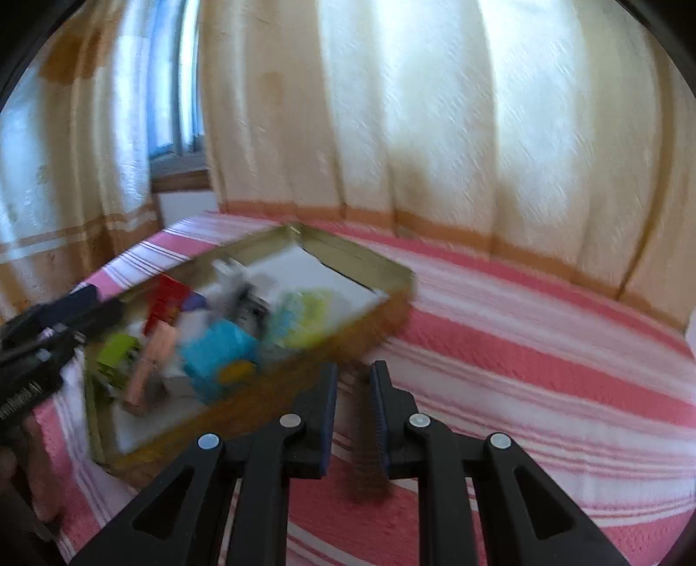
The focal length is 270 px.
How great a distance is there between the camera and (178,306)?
20.8 cm

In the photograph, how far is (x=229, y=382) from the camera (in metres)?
0.129

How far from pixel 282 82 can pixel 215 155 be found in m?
0.244

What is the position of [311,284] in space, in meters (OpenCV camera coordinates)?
(-0.045, -0.018, 0.295)

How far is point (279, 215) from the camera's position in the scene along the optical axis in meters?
0.497

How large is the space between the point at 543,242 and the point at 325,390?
38.5 centimetres

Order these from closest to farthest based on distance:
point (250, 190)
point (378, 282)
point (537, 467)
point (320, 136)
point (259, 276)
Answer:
point (537, 467)
point (378, 282)
point (259, 276)
point (320, 136)
point (250, 190)

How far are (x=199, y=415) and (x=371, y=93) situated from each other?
40.5 centimetres

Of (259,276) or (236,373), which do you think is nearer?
(236,373)

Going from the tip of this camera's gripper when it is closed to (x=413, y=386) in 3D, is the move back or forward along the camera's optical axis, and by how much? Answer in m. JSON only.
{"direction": "forward", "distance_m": 0.065}

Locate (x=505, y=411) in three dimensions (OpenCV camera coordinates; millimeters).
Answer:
(119, 86, 169)

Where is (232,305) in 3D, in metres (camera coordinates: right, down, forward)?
(-0.091, 0.004, 0.190)

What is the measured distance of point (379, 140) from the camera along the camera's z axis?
1.103 feet

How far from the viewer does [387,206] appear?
396 millimetres

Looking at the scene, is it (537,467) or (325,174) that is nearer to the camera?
(537,467)

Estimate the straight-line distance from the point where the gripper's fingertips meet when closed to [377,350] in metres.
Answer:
0.100

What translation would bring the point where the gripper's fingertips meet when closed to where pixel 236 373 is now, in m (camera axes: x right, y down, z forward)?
(-0.063, 0.003, 0.003)

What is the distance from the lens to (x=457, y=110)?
25.7 centimetres

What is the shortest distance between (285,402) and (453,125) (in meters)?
0.359

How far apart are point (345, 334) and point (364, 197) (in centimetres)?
28.8

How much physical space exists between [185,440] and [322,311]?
0.140 meters

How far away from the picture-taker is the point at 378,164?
36.1 centimetres

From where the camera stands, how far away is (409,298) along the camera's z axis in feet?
0.751

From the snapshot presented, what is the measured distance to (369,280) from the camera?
11.19 inches

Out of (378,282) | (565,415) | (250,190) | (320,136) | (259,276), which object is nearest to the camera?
(565,415)

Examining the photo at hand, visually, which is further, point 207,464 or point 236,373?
point 236,373

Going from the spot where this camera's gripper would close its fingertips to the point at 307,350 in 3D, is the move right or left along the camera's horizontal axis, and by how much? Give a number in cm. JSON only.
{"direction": "left", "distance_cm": 2.7}
